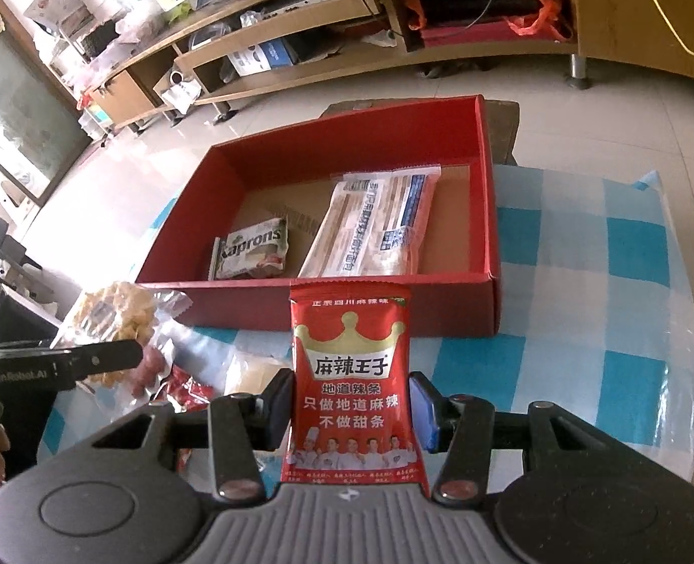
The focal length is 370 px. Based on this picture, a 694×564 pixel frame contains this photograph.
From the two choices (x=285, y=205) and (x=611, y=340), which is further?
(x=285, y=205)

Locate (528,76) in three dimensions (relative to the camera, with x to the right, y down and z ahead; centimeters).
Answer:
(44.4, -50.9, 74.2)

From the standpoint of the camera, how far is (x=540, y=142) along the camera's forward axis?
0.633 meters

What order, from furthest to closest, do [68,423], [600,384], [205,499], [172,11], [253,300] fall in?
[172,11] → [68,423] → [253,300] → [600,384] → [205,499]

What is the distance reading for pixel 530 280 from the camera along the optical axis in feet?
0.771

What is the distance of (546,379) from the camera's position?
0.199 meters

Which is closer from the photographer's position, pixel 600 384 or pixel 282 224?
pixel 600 384

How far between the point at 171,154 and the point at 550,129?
4.055 ft

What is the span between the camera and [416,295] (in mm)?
199

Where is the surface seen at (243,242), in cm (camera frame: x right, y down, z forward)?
(-9.5, -3.7, 33.3)

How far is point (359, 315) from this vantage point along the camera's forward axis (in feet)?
0.467

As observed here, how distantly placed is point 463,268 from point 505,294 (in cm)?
3.7

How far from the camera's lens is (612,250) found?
0.721 feet

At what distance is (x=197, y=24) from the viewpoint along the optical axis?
0.776 meters

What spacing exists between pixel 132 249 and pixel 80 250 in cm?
45.9

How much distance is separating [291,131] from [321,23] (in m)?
0.568

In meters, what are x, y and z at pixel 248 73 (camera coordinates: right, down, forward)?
(-0.308, -0.656, 1.019)

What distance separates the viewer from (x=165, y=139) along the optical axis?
1349 mm

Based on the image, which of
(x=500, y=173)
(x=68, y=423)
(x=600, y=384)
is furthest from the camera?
(x=68, y=423)

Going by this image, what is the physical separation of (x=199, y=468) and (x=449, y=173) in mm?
322

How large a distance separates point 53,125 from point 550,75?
114.09 inches

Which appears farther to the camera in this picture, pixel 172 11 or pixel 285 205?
pixel 172 11

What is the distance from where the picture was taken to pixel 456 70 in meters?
0.833
